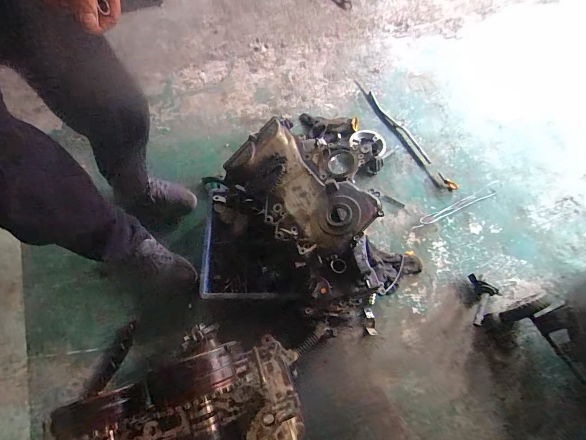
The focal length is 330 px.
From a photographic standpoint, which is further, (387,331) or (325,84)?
(325,84)

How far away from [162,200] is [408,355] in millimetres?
796

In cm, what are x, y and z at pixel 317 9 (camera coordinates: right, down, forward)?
(10.1, -90.5, 144.8)

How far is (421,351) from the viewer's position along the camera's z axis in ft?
2.91

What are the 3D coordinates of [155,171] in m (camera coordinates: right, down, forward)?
(-0.468, -0.165, 1.110)

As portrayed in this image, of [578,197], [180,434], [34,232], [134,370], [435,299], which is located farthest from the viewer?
[578,197]

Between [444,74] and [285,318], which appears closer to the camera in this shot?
[285,318]

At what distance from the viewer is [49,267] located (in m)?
0.94

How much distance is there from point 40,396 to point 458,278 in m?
1.14

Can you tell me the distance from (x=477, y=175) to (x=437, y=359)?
1.856 ft

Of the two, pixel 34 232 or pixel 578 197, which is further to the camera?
pixel 578 197

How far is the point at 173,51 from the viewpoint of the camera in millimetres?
1322

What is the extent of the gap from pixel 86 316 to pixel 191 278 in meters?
0.31

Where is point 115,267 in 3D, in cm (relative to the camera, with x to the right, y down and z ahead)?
(-50.8, 13.6, 92.3)

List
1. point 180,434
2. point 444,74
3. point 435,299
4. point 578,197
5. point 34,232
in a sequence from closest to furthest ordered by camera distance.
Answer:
1. point 180,434
2. point 34,232
3. point 435,299
4. point 578,197
5. point 444,74

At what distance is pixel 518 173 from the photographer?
3.486 feet

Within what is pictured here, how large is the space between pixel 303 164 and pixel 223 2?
107.7 centimetres

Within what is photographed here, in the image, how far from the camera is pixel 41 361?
837 millimetres

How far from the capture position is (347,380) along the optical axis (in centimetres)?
83.9

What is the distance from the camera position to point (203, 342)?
81.0 centimetres

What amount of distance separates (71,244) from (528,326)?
1045 millimetres

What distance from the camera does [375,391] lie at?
2.738 feet

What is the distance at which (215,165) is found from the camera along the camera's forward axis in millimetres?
1101
